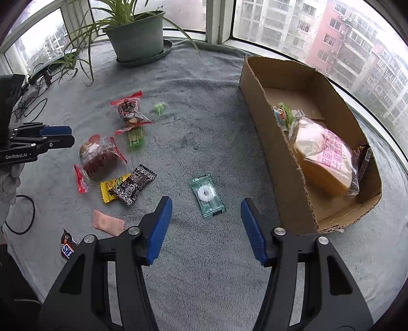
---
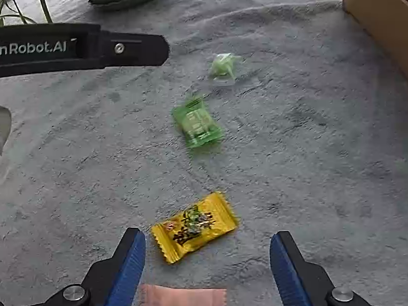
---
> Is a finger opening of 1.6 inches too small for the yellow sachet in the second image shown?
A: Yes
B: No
B
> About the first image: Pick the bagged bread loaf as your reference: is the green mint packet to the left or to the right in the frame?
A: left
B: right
A
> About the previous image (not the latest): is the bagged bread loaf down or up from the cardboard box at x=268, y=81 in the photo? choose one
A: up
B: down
B
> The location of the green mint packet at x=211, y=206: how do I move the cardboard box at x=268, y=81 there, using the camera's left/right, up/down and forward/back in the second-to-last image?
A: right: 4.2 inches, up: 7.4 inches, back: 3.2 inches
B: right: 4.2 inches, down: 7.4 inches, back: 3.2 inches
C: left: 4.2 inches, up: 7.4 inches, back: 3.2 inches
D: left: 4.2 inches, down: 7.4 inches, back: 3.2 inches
D
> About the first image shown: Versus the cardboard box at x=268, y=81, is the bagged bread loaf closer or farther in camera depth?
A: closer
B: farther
A
